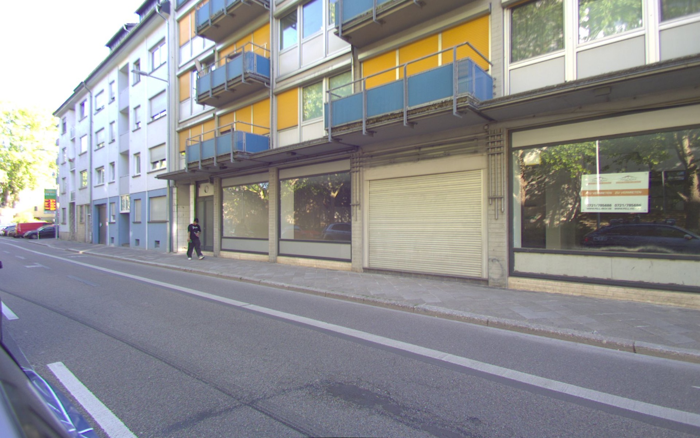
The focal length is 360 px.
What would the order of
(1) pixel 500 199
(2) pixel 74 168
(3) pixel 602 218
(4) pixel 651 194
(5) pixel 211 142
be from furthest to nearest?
(2) pixel 74 168 → (3) pixel 602 218 → (5) pixel 211 142 → (1) pixel 500 199 → (4) pixel 651 194

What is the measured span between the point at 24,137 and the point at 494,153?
96883 mm

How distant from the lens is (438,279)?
8.89 meters

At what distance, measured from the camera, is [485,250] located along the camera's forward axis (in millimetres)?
8171

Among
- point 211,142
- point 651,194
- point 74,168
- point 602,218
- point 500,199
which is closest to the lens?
point 651,194

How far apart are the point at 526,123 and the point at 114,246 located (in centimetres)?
2656

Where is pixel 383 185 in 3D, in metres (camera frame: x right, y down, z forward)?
(1.08, -0.86, 10.03)

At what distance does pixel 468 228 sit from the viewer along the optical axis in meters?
8.44

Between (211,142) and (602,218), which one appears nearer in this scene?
(211,142)

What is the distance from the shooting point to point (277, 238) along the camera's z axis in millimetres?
13211

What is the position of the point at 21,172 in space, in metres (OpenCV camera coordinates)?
(-70.80, -9.64, 79.80)

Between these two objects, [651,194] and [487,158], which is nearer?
[651,194]

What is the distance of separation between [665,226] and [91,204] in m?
36.9

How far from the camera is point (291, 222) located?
1359 cm

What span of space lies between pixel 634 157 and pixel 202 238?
16531 mm

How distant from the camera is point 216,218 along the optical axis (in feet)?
51.9

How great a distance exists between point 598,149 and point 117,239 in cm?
2698

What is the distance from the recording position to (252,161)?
1282 cm

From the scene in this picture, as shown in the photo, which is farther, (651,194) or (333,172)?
(333,172)

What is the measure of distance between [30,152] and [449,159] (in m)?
91.8

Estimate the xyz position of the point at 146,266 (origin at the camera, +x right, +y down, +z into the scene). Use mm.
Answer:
(-8164, 1944, 14985)

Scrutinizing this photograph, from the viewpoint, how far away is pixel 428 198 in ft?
30.0

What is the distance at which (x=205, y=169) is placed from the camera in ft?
46.6
